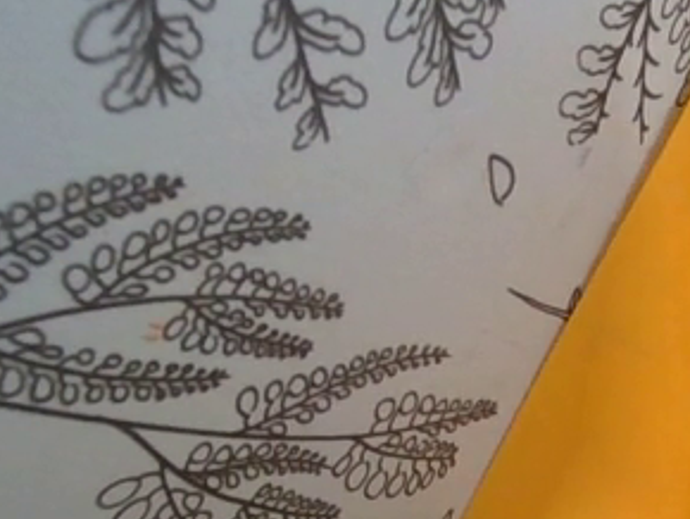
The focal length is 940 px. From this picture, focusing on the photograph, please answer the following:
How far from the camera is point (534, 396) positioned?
0.082 m

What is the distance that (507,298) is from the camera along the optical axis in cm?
7.4

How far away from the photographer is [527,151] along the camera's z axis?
0.222 feet

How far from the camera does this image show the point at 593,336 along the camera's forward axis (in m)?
0.083

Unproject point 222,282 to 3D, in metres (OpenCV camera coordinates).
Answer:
(-0.007, 0.001, 0.058)

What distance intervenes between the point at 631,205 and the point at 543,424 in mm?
22

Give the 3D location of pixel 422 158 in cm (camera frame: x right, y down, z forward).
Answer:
(0.5, -0.7, 6.2)

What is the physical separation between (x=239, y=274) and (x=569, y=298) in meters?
0.033

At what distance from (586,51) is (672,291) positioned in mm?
30

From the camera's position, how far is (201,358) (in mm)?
59

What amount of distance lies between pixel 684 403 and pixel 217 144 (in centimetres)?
6.4

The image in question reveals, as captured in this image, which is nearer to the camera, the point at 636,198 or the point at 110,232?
the point at 110,232

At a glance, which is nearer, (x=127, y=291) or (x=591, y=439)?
(x=127, y=291)

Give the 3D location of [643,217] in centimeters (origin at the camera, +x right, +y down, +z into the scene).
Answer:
(2.6, -0.4, 7.9)

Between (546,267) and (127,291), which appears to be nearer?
(127,291)

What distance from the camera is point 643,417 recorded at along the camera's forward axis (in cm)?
9.2

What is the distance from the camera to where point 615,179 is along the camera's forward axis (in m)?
0.075

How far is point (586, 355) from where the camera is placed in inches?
3.28

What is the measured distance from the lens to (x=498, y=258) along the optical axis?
71 millimetres

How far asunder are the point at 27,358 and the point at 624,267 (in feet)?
0.167
